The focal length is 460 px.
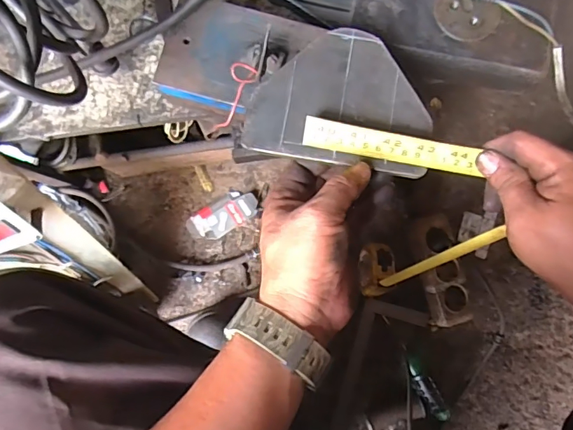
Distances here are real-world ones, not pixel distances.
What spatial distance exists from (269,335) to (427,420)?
19.45 inches

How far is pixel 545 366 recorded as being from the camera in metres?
0.682

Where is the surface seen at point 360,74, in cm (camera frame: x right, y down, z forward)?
(5.8, -11.0, 35.6)

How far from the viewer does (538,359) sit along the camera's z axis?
2.246 feet

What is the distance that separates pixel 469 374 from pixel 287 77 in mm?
538

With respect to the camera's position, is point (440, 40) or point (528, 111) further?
point (528, 111)

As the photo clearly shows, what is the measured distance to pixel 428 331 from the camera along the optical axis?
685 mm

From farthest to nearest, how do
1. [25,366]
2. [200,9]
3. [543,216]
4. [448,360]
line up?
[448,360] → [200,9] → [543,216] → [25,366]

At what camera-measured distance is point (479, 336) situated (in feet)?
2.268

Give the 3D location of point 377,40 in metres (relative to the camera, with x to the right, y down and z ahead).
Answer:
(0.071, -0.136, 0.357)

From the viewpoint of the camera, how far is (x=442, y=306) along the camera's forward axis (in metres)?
0.652

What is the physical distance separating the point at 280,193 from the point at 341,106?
8.2 centimetres

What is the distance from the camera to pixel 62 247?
1.787 ft

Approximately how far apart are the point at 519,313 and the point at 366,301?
0.241m

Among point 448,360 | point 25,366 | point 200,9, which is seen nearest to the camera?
point 25,366

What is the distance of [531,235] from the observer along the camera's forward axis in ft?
0.977

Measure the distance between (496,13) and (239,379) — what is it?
1.165 ft

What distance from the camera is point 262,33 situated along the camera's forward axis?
1.226 feet

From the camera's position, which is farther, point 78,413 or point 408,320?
point 408,320

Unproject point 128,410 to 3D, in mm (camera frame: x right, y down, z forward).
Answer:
(-97, 121, 293)

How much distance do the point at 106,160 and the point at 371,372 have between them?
480mm

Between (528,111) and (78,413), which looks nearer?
(78,413)

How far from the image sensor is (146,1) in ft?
1.412
